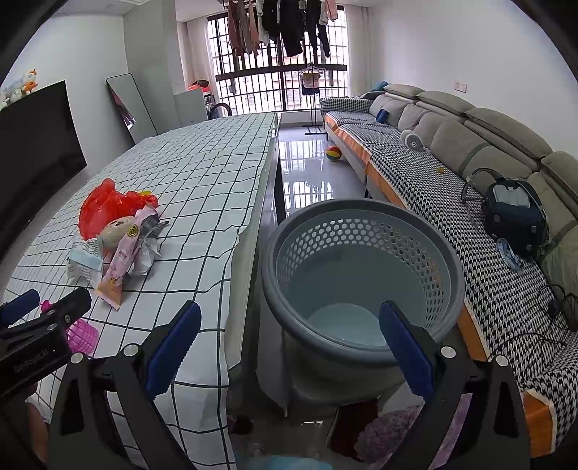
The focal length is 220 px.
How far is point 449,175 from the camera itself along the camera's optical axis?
101.7 centimetres

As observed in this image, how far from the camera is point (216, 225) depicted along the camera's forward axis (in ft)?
0.922

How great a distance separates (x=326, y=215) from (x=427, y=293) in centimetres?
20.8

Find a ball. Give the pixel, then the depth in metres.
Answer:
[333, 153], 2.172 metres

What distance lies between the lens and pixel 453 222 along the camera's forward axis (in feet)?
2.229

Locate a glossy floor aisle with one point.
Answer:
(307,173)

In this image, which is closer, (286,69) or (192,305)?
(192,305)

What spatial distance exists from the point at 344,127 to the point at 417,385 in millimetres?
2071

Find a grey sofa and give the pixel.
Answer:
[470,144]

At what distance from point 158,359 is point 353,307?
0.468m

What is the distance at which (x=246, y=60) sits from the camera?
8.977 feet

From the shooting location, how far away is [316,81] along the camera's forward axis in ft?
8.597

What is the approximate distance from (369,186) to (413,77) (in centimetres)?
191.0

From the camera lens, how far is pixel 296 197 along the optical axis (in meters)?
1.742

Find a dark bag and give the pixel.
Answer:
(513, 213)

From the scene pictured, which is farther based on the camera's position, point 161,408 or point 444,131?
point 444,131

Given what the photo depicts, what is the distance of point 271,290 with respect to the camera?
231 mm

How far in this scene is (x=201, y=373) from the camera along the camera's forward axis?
0.465 ft

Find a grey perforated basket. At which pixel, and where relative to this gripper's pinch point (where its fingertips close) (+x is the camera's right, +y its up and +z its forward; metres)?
[361,275], offset (0.142, -0.021, 0.299)

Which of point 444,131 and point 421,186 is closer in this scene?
point 421,186

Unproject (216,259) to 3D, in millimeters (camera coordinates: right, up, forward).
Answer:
(-81, -14, 235)

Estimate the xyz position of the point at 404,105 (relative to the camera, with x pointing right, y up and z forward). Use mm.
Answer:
(1162, 1444, 1703)
